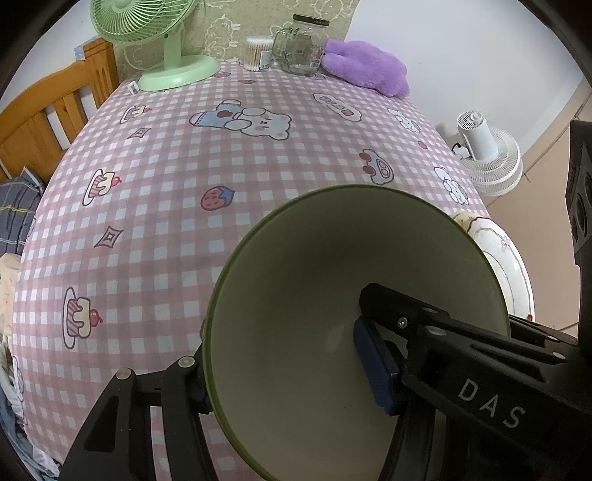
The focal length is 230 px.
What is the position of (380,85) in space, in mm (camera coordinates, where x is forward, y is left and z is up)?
(382, -187, 395)

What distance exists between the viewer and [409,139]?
0.32m

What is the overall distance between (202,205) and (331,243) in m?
0.14

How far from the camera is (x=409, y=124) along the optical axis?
1.173ft

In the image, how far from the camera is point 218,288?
6.8cm

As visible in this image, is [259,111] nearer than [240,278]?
No

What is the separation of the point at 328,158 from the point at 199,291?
7.78 inches

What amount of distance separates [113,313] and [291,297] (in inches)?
5.81

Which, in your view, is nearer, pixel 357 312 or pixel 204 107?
pixel 357 312

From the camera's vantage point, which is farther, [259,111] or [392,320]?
[259,111]

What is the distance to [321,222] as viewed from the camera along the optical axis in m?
0.09

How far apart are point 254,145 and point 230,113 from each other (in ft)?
0.27

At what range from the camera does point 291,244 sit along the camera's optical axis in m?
0.09

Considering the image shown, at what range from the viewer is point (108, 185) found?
0.17 metres

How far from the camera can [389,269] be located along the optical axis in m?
0.11

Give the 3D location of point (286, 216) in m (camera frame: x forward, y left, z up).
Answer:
(0.082, 0.004, 0.015)

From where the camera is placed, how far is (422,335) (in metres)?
0.06

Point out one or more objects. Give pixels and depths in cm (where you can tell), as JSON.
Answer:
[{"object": "glass jar", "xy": [300, 48]}, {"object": "purple plush", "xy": [366, 67]}, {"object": "white floor fan", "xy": [488, 155]}, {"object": "green fan", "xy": [172, 54]}, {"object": "cotton-swab tub", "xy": [257, 52]}, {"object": "pink checked tablecloth", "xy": [185, 167], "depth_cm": 19.9}]
